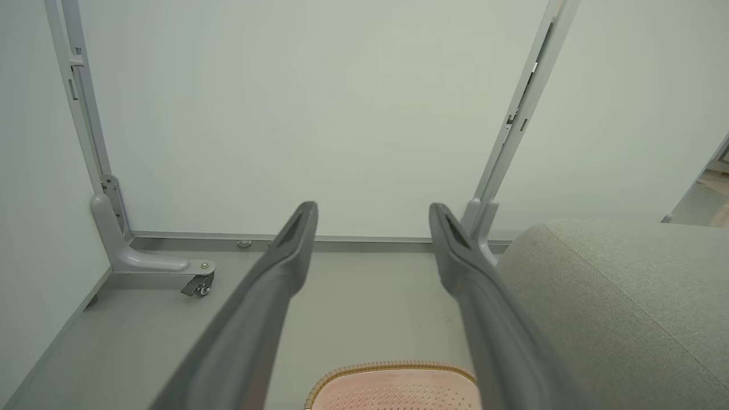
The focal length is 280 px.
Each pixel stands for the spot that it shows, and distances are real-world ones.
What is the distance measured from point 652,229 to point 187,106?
3.273ft

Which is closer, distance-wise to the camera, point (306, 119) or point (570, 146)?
point (306, 119)

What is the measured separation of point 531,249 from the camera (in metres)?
0.57

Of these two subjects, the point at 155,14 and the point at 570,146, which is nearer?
the point at 155,14

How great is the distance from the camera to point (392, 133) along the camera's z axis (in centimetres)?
67.4

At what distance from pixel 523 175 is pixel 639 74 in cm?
40.1

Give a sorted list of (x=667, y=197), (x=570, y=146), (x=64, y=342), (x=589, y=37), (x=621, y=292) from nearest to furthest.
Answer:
(x=621, y=292) → (x=64, y=342) → (x=589, y=37) → (x=570, y=146) → (x=667, y=197)

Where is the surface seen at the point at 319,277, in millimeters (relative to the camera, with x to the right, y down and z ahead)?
(-118, 211, 746)

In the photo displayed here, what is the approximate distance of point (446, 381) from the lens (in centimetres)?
45.3

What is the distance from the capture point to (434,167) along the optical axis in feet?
2.46

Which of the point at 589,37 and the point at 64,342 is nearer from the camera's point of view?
the point at 64,342

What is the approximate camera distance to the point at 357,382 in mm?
421

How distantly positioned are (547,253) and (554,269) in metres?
0.04

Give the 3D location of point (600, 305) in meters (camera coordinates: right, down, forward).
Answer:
(0.374, 0.170, 0.428)

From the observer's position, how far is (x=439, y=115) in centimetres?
67.9

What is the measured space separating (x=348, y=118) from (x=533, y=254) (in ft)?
1.59

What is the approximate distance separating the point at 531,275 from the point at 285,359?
517mm

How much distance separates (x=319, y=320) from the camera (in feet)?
2.09

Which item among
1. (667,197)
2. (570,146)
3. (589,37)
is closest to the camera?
(589,37)

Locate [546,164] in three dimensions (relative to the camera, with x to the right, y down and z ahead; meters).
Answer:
(0.537, -0.099, 0.814)

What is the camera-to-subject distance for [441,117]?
0.68 m

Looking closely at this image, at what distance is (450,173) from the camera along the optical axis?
30.31 inches

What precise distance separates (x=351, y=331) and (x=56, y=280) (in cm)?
53.7
